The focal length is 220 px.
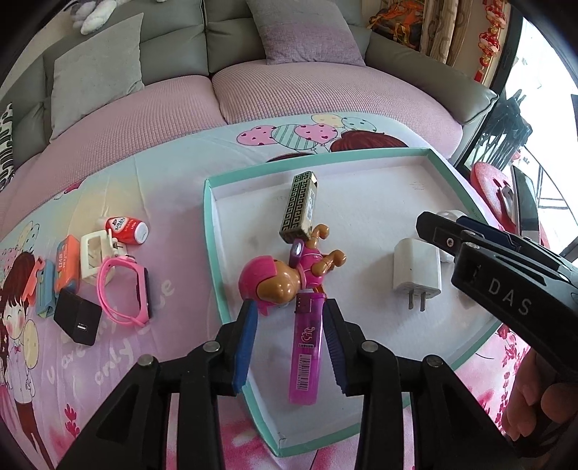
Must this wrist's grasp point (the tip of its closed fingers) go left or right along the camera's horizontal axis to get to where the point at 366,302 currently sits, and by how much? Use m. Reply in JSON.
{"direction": "right", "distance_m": 0.063}

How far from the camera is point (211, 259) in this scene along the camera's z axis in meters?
0.153

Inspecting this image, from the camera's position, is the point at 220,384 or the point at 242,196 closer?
the point at 220,384

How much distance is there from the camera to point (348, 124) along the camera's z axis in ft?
1.008

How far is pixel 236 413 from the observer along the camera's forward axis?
12.4 centimetres

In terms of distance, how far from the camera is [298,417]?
12.5 cm

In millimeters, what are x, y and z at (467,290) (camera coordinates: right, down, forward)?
(72, 16, 66)

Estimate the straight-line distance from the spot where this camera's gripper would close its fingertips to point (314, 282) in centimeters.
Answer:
3.1

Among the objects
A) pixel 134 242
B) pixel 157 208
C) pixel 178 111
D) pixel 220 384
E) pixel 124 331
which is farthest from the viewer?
pixel 178 111

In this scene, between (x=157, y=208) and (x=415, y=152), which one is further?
(x=415, y=152)

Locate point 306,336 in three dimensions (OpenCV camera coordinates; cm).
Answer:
(1.2, 5.6, 13.5)

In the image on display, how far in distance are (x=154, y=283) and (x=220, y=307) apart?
0.263ft

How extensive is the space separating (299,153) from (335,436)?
0.289m

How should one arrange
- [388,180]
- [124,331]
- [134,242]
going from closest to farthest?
[124,331], [134,242], [388,180]

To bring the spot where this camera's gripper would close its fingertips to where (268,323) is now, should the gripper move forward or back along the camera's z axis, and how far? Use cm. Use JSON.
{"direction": "forward", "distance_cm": 2.9}

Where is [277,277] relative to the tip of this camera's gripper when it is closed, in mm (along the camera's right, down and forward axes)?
(-6, -17, 5)

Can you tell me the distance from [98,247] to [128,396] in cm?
20.5

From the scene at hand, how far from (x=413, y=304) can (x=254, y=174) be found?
18.3cm

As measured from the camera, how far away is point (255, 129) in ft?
0.950

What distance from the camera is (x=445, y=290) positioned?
0.569 ft

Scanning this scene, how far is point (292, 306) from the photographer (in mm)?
166

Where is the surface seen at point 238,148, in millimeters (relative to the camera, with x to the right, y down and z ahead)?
(-64, -130, 260)

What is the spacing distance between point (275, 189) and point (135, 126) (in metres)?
0.368

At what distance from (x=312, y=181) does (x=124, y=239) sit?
0.192m

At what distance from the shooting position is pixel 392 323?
0.160 meters

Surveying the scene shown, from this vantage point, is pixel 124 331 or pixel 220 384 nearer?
pixel 220 384

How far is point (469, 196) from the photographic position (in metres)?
0.200
